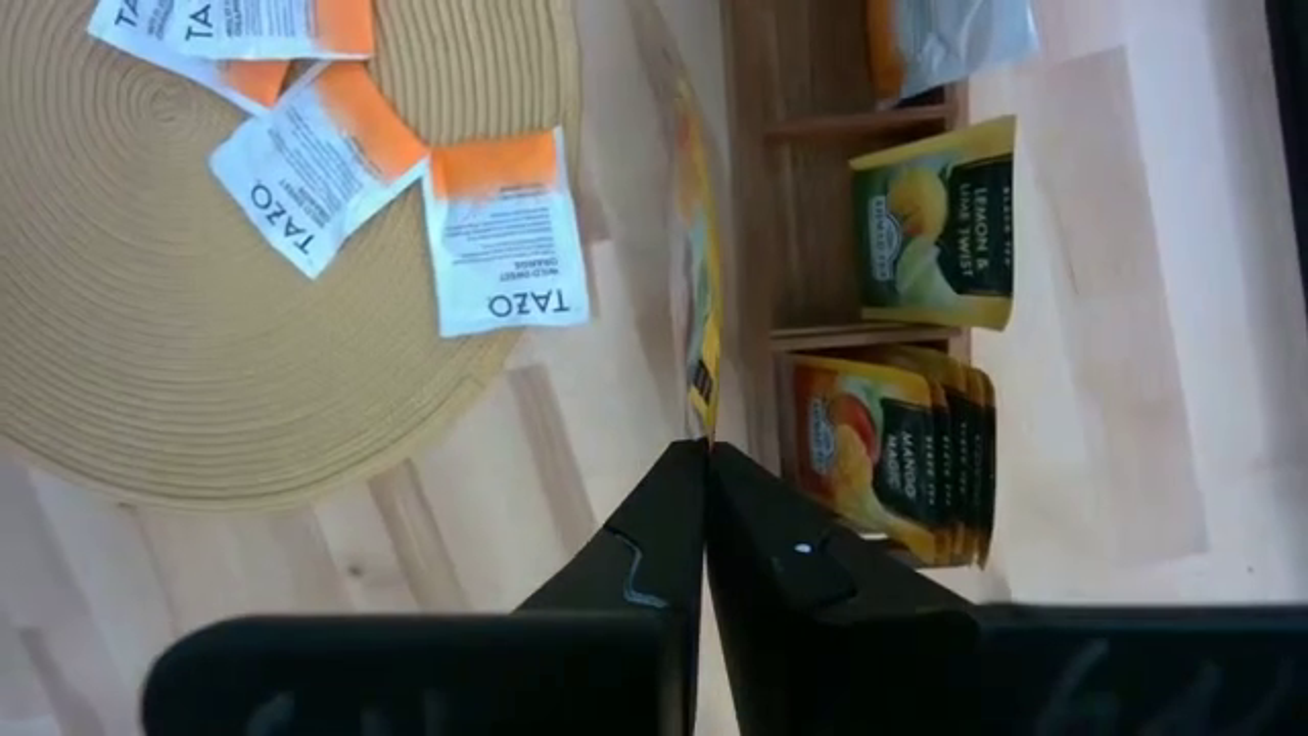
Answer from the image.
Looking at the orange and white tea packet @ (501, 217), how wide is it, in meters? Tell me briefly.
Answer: Edge to edge, the orange and white tea packet @ (501, 217) spans 0.064 m.
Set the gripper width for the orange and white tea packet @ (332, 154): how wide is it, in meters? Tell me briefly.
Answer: The breadth of the orange and white tea packet @ (332, 154) is about 0.079 m.
